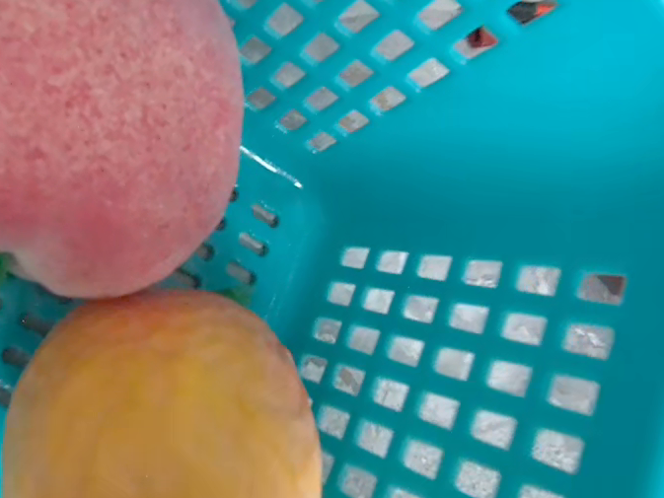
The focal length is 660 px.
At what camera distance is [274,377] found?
0.440ft

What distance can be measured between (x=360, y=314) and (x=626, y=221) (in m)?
0.066

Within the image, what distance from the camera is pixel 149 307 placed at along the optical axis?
13.1 cm

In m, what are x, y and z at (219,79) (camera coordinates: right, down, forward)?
(-0.021, -0.028, 0.116)

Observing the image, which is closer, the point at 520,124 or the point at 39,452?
the point at 39,452

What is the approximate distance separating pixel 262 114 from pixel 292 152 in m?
0.015

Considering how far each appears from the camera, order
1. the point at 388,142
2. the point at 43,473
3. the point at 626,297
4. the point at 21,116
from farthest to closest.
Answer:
the point at 388,142 → the point at 626,297 → the point at 43,473 → the point at 21,116

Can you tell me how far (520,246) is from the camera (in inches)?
6.13

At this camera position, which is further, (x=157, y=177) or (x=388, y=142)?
(x=388, y=142)

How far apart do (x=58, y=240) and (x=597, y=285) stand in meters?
0.113

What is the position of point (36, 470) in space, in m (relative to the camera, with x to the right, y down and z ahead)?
(-0.056, 0.039, 0.118)

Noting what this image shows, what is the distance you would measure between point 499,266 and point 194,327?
77 millimetres

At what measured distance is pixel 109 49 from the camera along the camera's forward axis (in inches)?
3.81

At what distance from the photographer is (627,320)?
0.137 meters

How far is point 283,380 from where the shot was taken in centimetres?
13.7

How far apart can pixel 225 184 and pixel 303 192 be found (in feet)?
0.253

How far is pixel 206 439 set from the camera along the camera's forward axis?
0.121 m

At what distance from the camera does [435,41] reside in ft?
0.476

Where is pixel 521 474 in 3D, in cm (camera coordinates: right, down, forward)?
(3.5, 4.1, 13.4)

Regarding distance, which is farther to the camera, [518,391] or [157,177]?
[518,391]

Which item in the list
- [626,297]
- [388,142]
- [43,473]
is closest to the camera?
[43,473]

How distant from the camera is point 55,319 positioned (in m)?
0.159

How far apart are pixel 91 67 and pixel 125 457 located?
2.52 inches
